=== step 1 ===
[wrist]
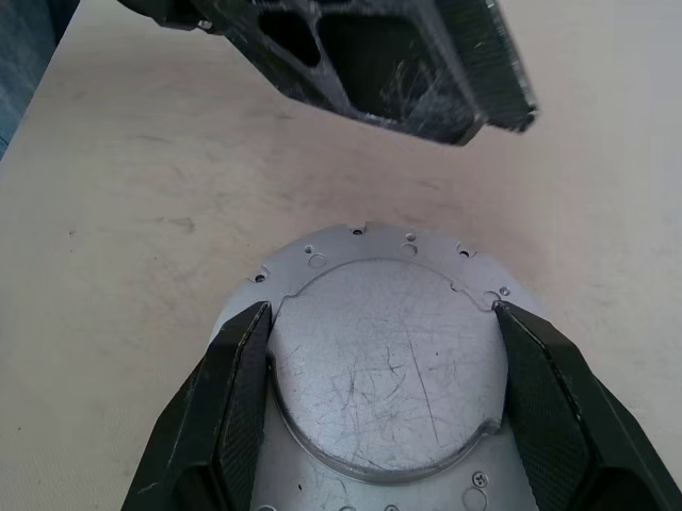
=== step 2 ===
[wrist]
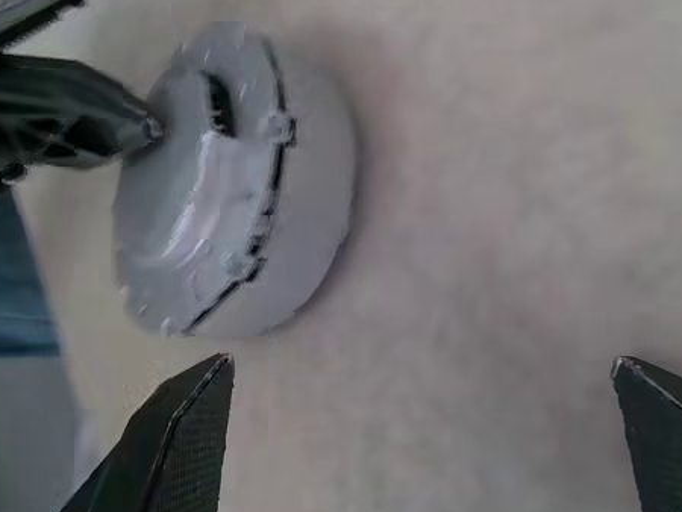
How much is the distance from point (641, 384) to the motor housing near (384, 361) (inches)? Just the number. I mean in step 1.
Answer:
3.2
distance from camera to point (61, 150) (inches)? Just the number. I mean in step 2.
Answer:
7.1
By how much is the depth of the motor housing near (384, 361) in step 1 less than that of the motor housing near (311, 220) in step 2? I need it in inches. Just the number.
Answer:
2.2
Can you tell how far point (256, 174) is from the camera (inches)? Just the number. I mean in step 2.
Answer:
5.6
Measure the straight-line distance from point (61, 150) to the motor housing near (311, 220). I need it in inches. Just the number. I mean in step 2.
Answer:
3.3
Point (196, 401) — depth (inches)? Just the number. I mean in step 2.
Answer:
3.3
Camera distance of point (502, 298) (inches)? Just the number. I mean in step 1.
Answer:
4.1
